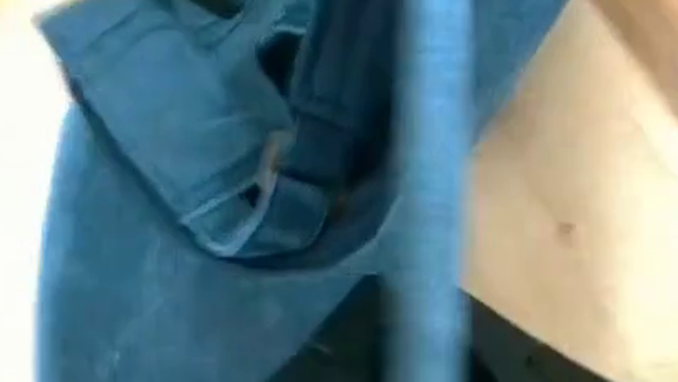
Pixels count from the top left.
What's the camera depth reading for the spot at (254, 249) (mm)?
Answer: 139mm.
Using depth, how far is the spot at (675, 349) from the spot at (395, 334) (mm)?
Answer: 62mm.
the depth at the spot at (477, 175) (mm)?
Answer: 139mm.
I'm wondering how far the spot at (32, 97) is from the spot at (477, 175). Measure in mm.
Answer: 260mm.
